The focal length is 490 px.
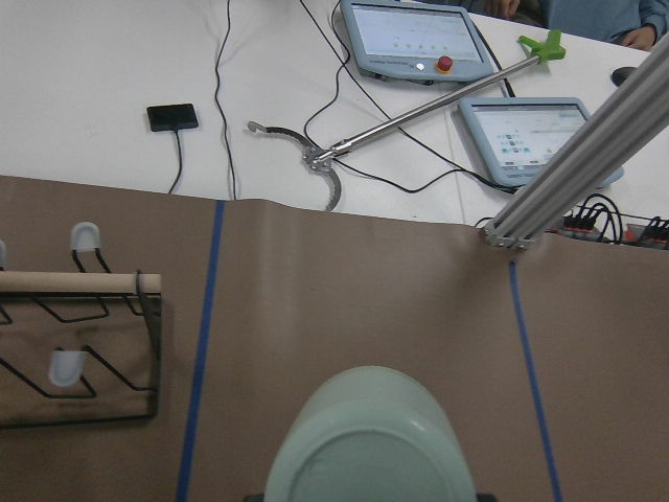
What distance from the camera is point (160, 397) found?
1.577 feet

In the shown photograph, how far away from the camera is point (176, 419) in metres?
0.473

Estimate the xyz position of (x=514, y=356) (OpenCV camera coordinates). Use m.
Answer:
(0.213, 0.122, 0.573)

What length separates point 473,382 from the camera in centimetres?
54.9

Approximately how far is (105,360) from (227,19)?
67.7 centimetres

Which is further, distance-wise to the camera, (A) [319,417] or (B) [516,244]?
(B) [516,244]

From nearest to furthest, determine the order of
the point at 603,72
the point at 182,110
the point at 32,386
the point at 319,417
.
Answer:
the point at 319,417 < the point at 32,386 < the point at 182,110 < the point at 603,72

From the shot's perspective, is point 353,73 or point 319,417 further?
point 353,73

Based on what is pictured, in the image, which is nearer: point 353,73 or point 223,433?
point 223,433

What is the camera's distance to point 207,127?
0.779 metres

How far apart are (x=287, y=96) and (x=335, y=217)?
31.4 centimetres

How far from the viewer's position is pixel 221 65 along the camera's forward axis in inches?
33.93

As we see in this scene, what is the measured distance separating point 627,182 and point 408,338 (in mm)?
616

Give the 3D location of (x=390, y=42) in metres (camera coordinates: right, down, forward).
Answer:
(0.104, -0.393, 0.904)

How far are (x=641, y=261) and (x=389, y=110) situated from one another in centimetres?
46.7

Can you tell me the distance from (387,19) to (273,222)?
0.556 metres

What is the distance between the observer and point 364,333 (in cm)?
55.5

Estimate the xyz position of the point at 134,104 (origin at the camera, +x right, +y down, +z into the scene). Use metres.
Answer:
(-0.326, -0.243, 0.789)

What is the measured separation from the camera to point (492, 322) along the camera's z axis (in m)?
0.591

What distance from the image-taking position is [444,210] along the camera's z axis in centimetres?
75.5

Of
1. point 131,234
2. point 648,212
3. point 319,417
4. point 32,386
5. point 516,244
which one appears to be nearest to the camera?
point 319,417

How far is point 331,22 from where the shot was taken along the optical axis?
936 mm

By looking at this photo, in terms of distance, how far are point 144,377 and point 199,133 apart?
0.425 metres
